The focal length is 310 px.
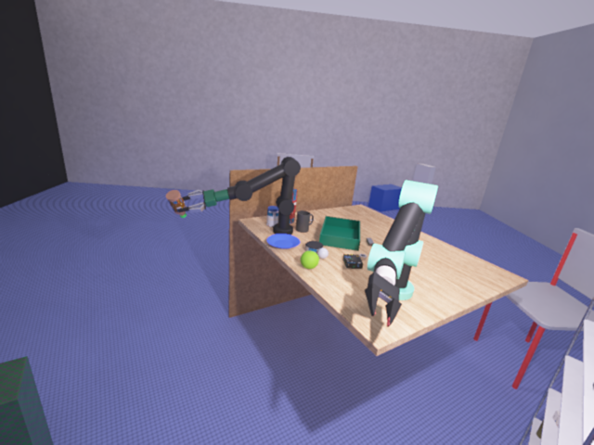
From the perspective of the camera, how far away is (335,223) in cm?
177.7

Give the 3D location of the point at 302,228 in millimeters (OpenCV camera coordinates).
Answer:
(27, 32, 1653)

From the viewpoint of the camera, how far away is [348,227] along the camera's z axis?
5.808ft

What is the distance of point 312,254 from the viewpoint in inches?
50.36

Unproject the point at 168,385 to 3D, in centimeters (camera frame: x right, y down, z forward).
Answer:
(-66.0, 83.6, 159.8)

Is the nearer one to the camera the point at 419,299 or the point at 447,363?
the point at 419,299

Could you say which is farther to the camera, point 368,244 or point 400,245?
point 368,244

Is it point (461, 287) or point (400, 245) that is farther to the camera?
point (461, 287)

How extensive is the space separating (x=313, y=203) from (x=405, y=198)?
1.12 m

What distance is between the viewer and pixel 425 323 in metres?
1.04

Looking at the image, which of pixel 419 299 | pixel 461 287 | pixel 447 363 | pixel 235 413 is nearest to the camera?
pixel 419 299

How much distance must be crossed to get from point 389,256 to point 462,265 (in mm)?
646

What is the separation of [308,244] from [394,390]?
96.9 cm

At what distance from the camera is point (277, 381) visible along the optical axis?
167.7 cm

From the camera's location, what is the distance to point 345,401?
5.240 ft

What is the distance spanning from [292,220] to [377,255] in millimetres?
794

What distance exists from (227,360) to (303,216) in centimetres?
94.0

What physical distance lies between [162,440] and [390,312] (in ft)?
3.88

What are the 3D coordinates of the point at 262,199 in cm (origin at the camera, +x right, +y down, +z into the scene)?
(-21.5, -14.0, 192.2)

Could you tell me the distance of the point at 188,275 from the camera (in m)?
2.56

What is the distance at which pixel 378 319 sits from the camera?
1.03 meters

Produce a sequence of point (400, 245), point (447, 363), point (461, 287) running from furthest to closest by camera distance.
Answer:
point (447, 363), point (461, 287), point (400, 245)

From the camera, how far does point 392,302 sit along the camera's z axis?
90.7cm
